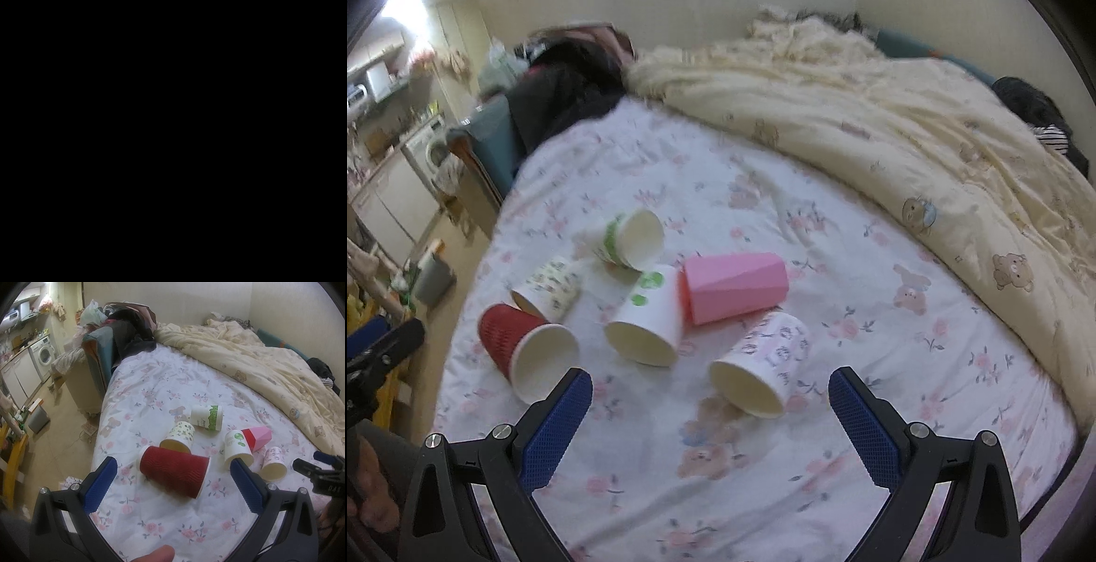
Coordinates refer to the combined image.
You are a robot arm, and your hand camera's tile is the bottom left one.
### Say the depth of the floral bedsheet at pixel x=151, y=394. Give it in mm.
437

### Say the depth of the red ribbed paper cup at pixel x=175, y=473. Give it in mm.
209

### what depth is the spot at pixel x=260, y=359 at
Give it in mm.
660

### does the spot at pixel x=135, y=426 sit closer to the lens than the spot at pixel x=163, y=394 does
yes

